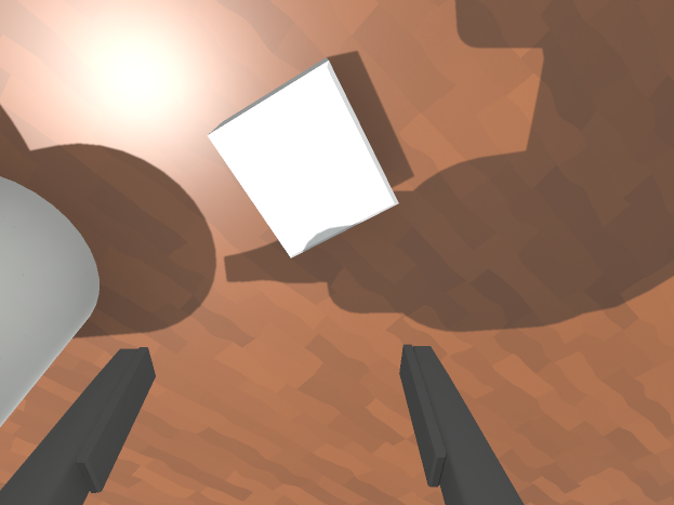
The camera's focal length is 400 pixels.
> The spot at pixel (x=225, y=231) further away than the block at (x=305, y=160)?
yes
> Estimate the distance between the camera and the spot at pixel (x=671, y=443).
198 millimetres
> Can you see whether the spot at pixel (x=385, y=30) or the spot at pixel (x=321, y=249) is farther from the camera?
the spot at pixel (x=321, y=249)
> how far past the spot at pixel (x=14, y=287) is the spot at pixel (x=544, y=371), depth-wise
70 millimetres
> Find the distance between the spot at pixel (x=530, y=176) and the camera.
129 millimetres
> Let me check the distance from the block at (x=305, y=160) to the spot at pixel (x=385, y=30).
42 millimetres
